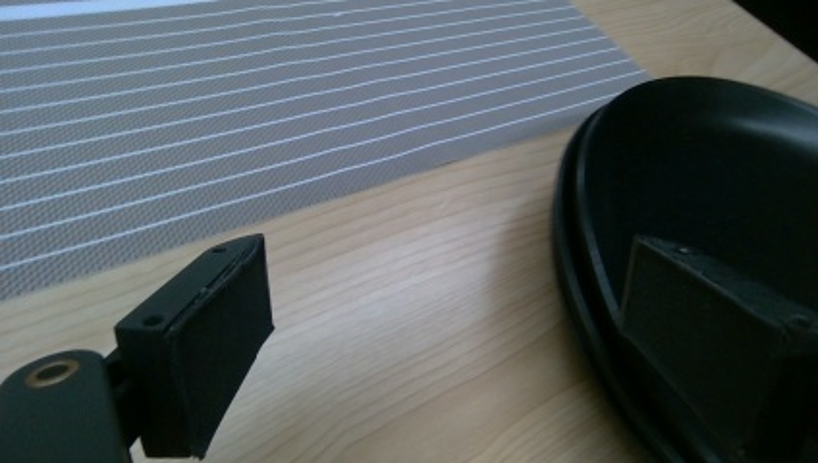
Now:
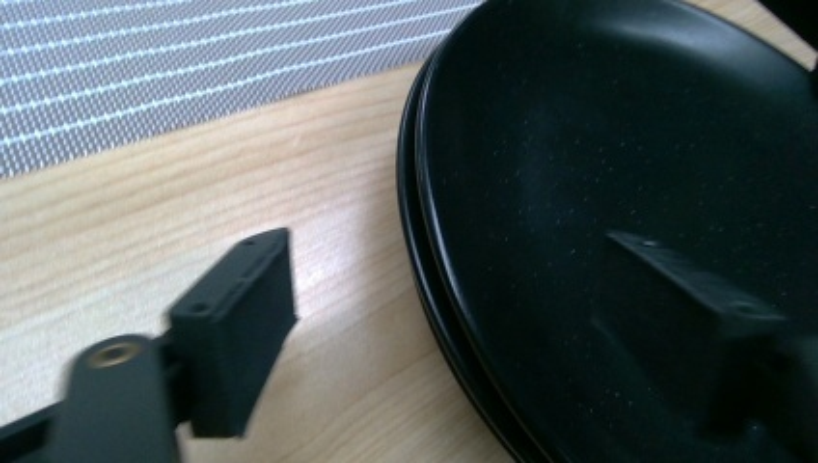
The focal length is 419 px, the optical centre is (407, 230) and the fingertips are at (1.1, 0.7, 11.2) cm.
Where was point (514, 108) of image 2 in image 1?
[631, 183]
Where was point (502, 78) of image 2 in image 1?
[622, 157]
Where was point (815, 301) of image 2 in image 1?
out of view
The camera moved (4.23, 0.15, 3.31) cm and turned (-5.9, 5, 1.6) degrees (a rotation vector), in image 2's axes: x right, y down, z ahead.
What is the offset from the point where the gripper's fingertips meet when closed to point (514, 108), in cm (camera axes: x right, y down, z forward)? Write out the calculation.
Same point in image 1: (631, 183)
Lens distortion: small
Without the rotation = (631, 183) rotated by (5.9, -5, -1.6) degrees = (587, 136)
Shift in x = 587 - 514 = 73 px
Pixels from centre = 587 - 407 = 180 px
Depth = (focal length * move right - pixels from centre * move ahead) / shift = (419 * 4.23 - 180 * 3.31) / 73 = (1772.37 - 595.8) / 73 = 1176.57 / 73 = 16.1 cm
Right of the camera = (x - centre x) * depth / focal length = (514 - 407) * 16.1 / 419 = 4.1 cm
Down from the camera = (y - centre y) * depth / focal length = (108 - 230) * 16.1 / 419 = -4.7 cm
From the fingertips = (right, down, depth) - fingertips = (4.1, -4.7, 16.1) - (1.1, 0.7, 11.2) = (3.0, -5.4, 4.9) cm
Is that point where the fingertips would close? no
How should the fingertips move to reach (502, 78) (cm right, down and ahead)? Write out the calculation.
Same point in image 1: (622, 157)
Lens distortion: small
Without the rotation = (622, 157) rotated by (5.9, -5, -1.6) degrees = (579, 110)
Shift in x = 579 - 502 = 77 px
Pixels from centre = 579 - 407 = 172 px
Depth = (focal length * move right - pixels from centre * move ahead) / shift = (419 * 4.23 - 172 * 3.31) / 77 = (1772.37 - 569.32) / 77 = 1203.05 / 77 = 15.6 cm
Right of the camera = (x - centre x) * depth / focal length = (502 - 407) * 15.6 / 419 = 3.5 cm
Down from the camera = (y - centre y) * depth / focal length = (78 - 230) * 15.6 / 419 = -5.7 cm
From the fingertips = (right, down, depth) - fingertips = (3.5, -5.7, 15.6) - (1.1, 0.7, 11.2) = (2.4, -6.4, 4.4) cm
Is that point where the fingertips would close? no
